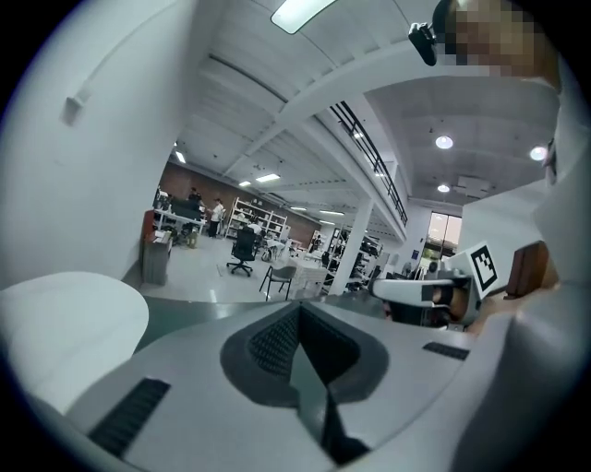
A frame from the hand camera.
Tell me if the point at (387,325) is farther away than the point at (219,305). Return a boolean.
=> False
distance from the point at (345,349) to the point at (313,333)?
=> Roughly 3.2 centimeters.
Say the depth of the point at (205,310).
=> Roughly 124.7 centimeters.
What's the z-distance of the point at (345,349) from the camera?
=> Roughly 6.0 centimeters.
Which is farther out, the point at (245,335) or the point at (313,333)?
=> The point at (313,333).
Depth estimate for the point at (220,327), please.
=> Roughly 6.3 centimeters.
